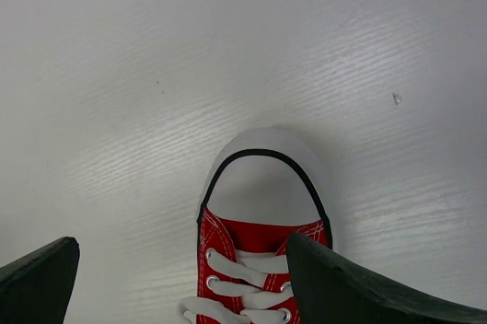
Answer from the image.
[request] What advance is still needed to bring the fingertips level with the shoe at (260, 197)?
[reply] 1.9 inches
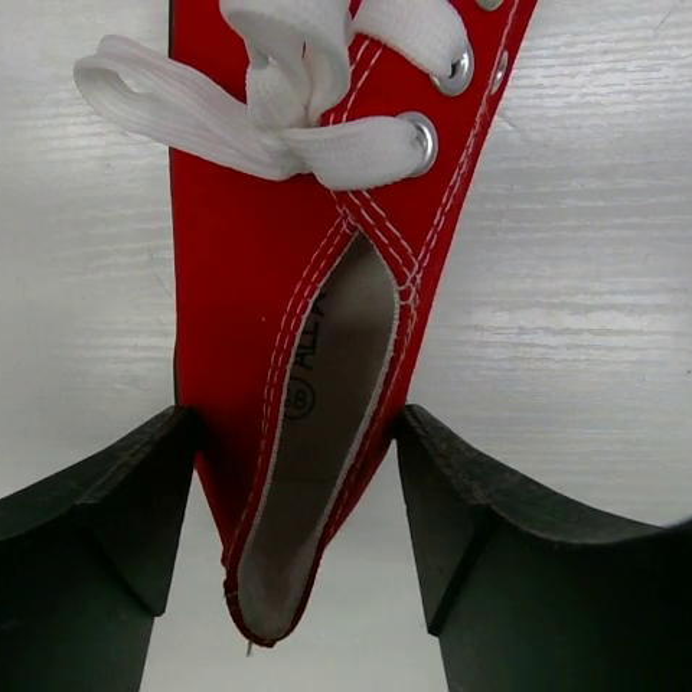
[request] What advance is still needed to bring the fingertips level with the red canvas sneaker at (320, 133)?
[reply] 0.5 inches
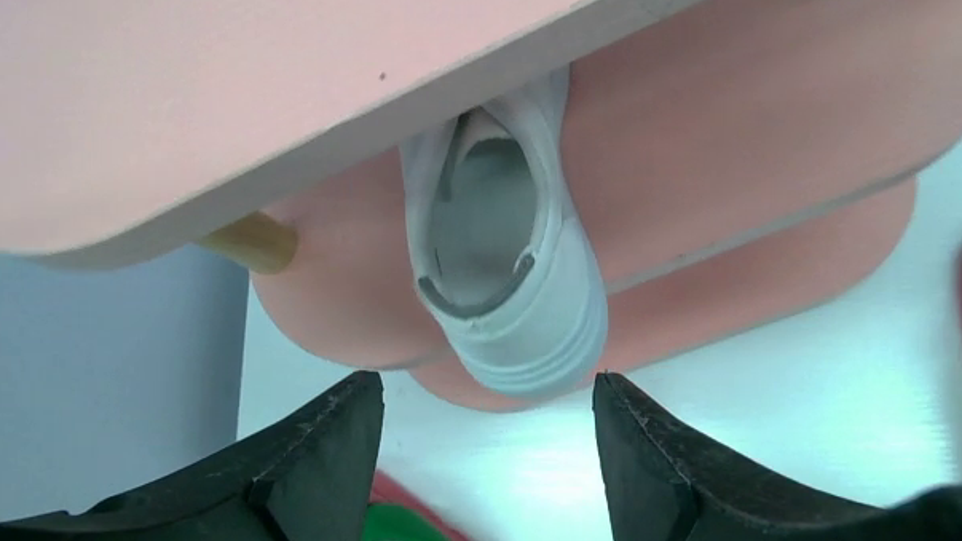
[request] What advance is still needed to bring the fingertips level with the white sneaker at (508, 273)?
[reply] 2.9 inches
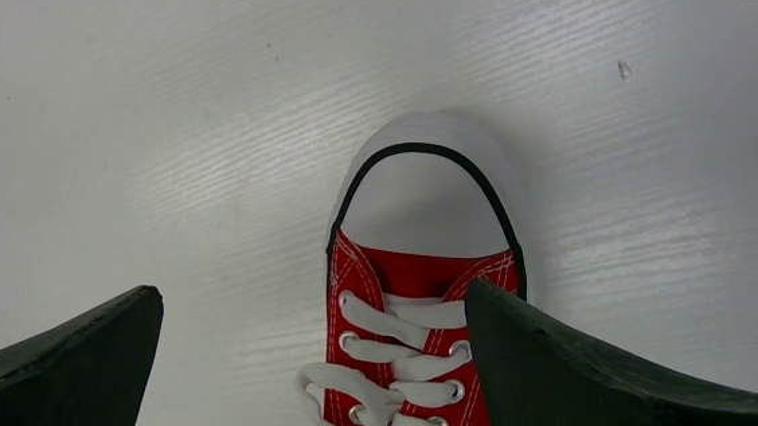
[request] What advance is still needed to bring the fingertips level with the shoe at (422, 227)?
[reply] 1.8 inches
